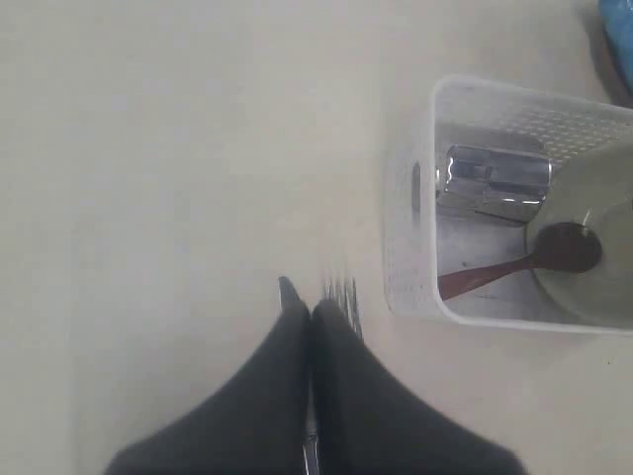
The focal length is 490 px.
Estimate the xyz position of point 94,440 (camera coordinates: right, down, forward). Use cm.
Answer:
(-12.6, 12.9, 28.2)

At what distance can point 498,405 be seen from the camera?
351 mm

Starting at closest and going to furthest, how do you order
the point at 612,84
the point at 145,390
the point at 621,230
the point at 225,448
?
the point at 225,448
the point at 145,390
the point at 621,230
the point at 612,84

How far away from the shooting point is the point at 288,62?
381 mm

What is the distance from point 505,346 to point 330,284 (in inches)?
5.56

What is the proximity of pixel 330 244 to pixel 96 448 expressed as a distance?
0.189 m

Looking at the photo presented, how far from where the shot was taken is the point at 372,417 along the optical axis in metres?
0.065

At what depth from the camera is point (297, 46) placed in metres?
0.387

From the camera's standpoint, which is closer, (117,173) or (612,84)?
(117,173)

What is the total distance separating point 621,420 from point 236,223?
0.326 m

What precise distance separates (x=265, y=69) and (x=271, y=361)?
322mm

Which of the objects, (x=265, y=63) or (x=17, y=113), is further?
(x=265, y=63)

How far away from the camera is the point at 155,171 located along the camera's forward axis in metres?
0.332

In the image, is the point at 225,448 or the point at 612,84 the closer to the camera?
the point at 225,448

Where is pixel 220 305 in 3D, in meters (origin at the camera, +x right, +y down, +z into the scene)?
(-0.062, 0.059, 0.319)

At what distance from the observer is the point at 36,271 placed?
11.71 inches

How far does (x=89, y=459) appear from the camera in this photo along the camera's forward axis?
0.915 ft

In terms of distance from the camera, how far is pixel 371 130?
38.3 cm

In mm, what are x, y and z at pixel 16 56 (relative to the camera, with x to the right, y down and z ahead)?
(-199, -106, 329)

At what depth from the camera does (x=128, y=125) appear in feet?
1.101

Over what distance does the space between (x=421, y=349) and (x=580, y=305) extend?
0.412 feet

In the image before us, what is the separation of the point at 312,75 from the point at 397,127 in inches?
3.10

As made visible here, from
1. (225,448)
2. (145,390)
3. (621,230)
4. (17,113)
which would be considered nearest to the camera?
(225,448)
